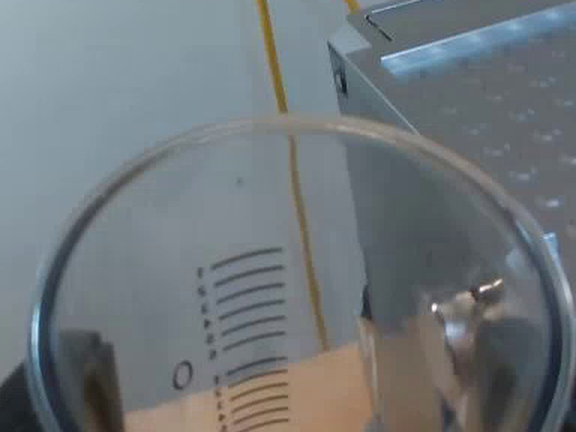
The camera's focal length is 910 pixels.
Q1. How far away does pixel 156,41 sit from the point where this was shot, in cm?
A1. The estimated depth of pixel 156,41 from the camera is 105.9 centimeters.

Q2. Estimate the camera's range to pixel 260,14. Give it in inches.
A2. From the lens, pixel 260,14 is about 41.6 inches away.

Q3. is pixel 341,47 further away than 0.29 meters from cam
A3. Yes

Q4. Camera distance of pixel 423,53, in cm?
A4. Measured from the camera, pixel 423,53 is 37.7 centimeters away.

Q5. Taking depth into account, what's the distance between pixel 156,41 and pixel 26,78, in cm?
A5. The straight-line distance between pixel 156,41 and pixel 26,78 is 15.6 centimeters.

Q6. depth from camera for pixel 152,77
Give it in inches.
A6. Measured from the camera, pixel 152,77 is 42.4 inches away.

